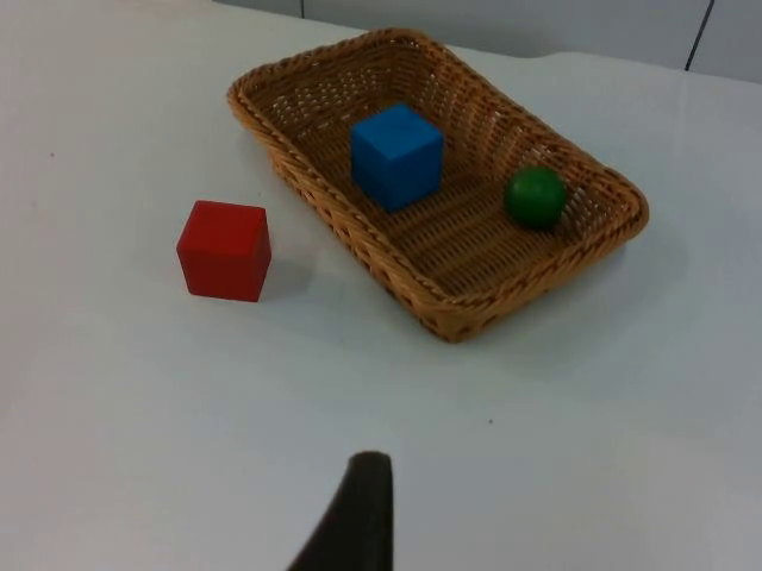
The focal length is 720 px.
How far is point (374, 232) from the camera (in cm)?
45.4
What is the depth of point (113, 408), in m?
0.448
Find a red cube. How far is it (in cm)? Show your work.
Position in the image: (223, 246)
Edges: (218, 296), (229, 203)
Size in the image = √((229 − 218)² + (296 − 203)²) = 94 px
Physical size ≈ 6.4 cm
Depth = focal length × physical size ÷ size in the image = 720 × 6.4 ÷ 94 = 49.0 cm
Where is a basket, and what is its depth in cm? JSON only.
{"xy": [450, 256], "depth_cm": 51.4}
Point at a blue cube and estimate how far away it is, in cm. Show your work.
Position in the image: (398, 148)
Edges: (352, 178), (442, 136)
Size in the image = √((442 − 352)² + (178 − 136)²) = 99 px
Physical size ≈ 7.7 cm
Depth = focal length × physical size ÷ size in the image = 720 × 7.7 ÷ 99 = 56.0 cm
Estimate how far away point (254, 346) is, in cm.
47.9
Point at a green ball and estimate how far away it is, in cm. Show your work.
Position in the image: (536, 193)
Edges: (525, 226), (544, 168)
Size in the image = √((544 − 525)² + (226 − 168)²) = 61 px
Physical size ≈ 4.3 cm
Depth = focal length × physical size ÷ size in the image = 720 × 4.3 ÷ 61 = 50.8 cm
